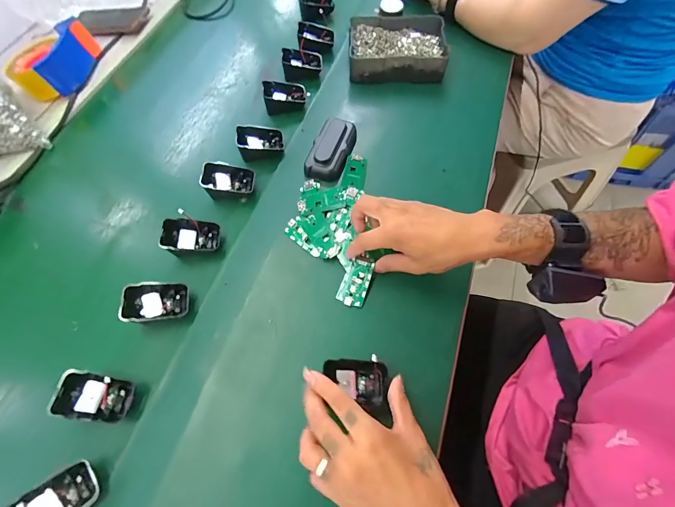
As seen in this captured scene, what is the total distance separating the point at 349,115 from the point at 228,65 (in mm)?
261

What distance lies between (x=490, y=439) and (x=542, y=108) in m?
0.652

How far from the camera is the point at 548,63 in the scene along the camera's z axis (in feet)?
2.186

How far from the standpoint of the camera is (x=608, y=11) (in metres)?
0.546

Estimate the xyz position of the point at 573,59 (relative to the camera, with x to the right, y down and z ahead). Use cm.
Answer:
(44.4, -36.6, 63.6)

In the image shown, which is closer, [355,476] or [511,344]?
[355,476]

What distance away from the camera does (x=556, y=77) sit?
2.216ft

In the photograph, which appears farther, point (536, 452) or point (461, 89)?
point (461, 89)

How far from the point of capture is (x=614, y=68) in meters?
0.612

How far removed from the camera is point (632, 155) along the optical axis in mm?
1168

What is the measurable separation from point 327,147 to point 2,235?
546 mm

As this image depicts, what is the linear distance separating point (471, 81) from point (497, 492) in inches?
24.28

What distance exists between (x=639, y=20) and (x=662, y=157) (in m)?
0.880

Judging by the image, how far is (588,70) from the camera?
0.634m

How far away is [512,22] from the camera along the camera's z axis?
0.585m

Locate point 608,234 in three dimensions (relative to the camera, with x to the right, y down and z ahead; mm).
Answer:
(268, -19, 333)

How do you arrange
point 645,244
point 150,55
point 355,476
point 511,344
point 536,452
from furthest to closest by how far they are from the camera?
point 150,55, point 511,344, point 536,452, point 645,244, point 355,476

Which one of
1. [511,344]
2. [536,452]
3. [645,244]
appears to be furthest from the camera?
[511,344]

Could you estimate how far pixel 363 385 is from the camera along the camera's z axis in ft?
1.144

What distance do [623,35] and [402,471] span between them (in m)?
0.752

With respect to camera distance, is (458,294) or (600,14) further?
(600,14)

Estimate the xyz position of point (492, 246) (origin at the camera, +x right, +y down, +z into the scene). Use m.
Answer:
(0.152, -0.007, 0.331)

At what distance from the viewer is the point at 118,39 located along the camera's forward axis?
68.8 cm
